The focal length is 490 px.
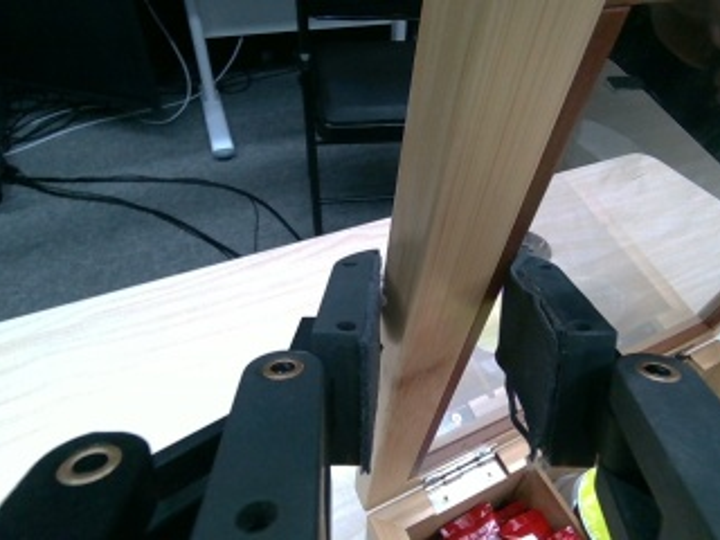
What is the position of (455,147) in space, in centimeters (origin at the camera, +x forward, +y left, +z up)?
(7.1, -1.4, 1.8)

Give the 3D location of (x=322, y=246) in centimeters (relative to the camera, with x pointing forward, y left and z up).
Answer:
(43.8, 3.2, 2.1)

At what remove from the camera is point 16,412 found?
32.3 cm

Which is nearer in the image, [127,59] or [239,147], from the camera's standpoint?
[127,59]

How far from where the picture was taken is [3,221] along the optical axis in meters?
1.450

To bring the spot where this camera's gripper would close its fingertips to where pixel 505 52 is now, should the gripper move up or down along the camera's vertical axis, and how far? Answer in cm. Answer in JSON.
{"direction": "up", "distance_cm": 3.5}

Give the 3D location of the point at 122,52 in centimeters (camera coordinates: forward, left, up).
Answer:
(155.3, 72.1, 66.4)

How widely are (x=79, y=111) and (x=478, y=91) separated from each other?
218.4 centimetres

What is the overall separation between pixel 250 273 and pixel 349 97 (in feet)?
2.609

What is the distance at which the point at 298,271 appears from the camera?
1.361 feet

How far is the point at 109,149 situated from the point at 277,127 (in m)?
0.573

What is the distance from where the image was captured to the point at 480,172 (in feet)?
0.246

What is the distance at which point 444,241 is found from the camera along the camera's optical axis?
8.4cm

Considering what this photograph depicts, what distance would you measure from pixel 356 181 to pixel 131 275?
28.92 inches

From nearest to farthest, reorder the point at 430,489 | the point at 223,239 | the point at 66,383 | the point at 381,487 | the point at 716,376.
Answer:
the point at 381,487, the point at 430,489, the point at 716,376, the point at 66,383, the point at 223,239

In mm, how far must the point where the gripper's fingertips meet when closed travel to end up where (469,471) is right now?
140

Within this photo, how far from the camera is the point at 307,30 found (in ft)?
3.145

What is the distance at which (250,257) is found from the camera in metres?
0.426

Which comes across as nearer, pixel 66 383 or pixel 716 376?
pixel 716 376

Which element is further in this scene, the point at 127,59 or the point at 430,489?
the point at 127,59

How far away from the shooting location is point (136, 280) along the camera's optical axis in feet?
4.274

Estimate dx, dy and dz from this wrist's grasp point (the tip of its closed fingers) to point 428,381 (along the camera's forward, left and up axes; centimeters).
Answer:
(2.0, 0.1, -2.3)

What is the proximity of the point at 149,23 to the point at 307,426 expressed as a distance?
6.837 ft

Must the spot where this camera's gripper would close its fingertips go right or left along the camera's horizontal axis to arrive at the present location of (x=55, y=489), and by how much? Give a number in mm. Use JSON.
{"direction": "left", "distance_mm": 52}

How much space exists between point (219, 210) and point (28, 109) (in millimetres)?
971

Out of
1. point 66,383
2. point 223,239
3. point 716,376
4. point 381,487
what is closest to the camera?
point 381,487

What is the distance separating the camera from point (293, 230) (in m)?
1.450
